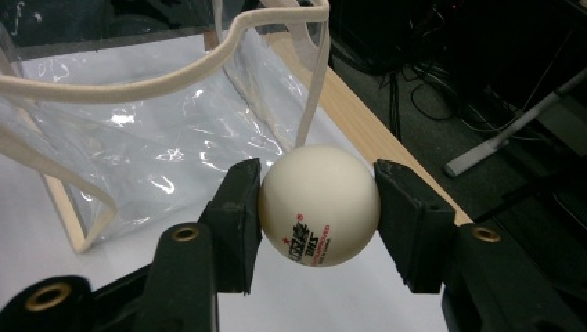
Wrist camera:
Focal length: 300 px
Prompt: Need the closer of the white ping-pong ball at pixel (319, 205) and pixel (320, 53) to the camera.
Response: white ping-pong ball at pixel (319, 205)

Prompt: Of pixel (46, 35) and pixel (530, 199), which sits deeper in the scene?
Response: pixel (530, 199)

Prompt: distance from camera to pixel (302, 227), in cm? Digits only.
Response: 7.0

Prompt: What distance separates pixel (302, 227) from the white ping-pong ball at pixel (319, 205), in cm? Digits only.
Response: 0.6

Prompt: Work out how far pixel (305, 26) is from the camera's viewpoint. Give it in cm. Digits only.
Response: 24.1

